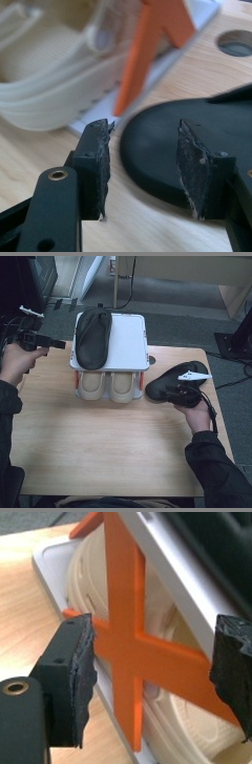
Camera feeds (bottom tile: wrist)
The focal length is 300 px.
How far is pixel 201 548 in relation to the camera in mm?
137

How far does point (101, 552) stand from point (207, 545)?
0.436 feet

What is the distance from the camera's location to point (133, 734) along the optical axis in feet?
0.798

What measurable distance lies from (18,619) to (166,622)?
6.45 inches

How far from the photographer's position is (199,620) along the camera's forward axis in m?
0.133

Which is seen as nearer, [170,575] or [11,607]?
[170,575]

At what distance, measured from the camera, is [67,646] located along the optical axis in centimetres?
8.4

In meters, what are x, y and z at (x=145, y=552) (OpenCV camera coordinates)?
(0.010, -0.042, 0.145)

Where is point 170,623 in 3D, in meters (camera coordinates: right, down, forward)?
(0.026, -0.008, 0.175)

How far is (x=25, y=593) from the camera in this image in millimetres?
294

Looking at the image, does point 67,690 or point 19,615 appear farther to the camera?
point 19,615

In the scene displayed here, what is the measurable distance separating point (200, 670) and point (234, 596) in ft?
0.129

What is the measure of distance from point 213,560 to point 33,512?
3.849 ft

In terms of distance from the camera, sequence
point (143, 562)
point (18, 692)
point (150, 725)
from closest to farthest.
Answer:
point (18, 692) < point (143, 562) < point (150, 725)

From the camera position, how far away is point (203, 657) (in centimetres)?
14.4

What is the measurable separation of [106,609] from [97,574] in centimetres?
3.3

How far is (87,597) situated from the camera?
0.866 ft

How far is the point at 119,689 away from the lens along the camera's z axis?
9.17 inches

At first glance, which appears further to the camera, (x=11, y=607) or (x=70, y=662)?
(x=11, y=607)

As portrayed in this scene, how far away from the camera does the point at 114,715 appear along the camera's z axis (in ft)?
0.871

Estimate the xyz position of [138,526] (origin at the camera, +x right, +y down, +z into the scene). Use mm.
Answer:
(6, -54, 144)

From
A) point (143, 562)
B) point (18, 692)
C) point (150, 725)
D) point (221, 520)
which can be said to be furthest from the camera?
point (150, 725)

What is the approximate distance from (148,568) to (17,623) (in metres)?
0.162
